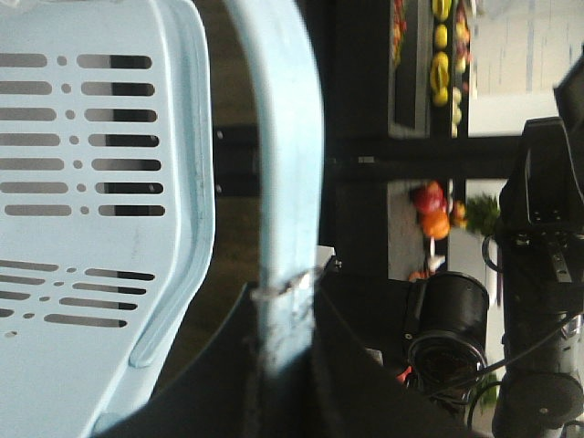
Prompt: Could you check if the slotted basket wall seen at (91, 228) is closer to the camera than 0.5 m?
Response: yes

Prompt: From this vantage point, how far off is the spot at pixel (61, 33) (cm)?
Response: 28.0 cm

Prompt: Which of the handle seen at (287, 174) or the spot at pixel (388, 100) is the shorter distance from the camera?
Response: the handle seen at (287, 174)

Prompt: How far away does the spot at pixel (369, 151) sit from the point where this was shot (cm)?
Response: 87.9 cm

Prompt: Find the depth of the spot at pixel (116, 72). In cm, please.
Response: 28.2 cm

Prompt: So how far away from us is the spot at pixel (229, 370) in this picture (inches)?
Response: 3.0 in

